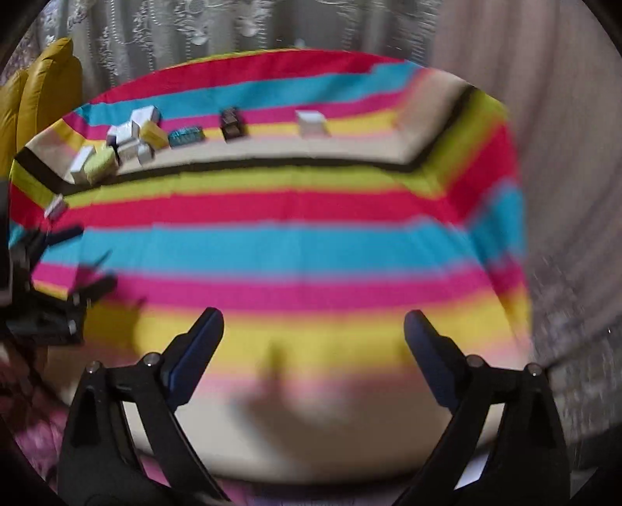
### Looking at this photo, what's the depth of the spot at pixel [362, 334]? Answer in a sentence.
Relative to the camera, the spot at pixel [362, 334] sits at a depth of 7.1 in.

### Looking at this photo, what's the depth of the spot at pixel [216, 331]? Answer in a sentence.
Relative to the camera, the spot at pixel [216, 331] sits at a depth of 4.0 in.

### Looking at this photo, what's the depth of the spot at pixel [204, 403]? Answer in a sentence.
Relative to the camera, the spot at pixel [204, 403] sits at a depth of 5.5 in.

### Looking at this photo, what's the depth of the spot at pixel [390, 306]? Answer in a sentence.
Relative to the camera, the spot at pixel [390, 306] sits at a depth of 7.7 in.

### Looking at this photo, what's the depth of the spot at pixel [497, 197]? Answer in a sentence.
Relative to the camera, the spot at pixel [497, 197] sits at a depth of 7.1 in.

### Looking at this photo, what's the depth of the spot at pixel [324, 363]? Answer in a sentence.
Relative to the camera, the spot at pixel [324, 363] sits at a depth of 6.5 in.

